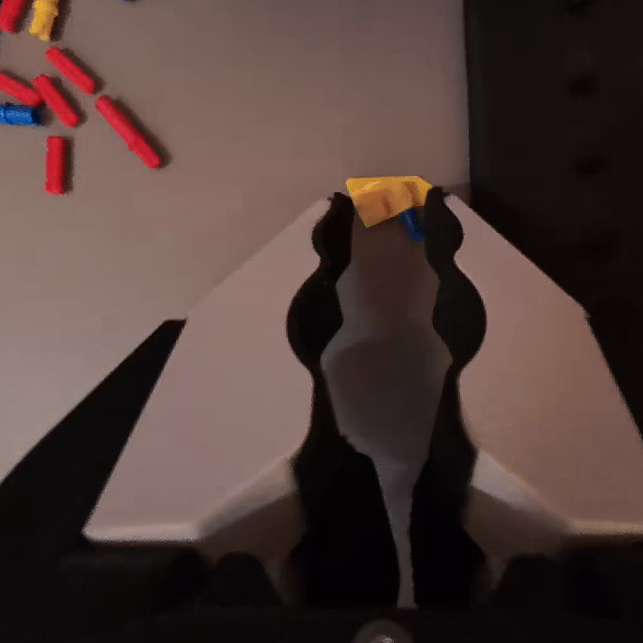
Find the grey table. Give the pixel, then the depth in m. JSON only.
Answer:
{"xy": [267, 32], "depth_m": 0.156}

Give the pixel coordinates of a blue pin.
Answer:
(415, 225)

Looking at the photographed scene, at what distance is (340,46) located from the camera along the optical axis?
0.509 ft

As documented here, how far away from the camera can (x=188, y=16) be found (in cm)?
15.8

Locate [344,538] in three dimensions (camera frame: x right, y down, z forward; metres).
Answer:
(0.008, 0.058, 0.161)

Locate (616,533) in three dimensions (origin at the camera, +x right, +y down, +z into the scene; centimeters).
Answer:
(3.4, 2.4, 6.3)

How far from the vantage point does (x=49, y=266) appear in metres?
0.165

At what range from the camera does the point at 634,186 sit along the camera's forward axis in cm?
13.3

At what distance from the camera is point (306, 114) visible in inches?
6.18

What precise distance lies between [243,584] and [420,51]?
0.144m

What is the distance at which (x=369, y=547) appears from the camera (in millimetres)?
161

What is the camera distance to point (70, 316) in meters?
0.165

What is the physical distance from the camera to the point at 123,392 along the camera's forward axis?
3.44 inches
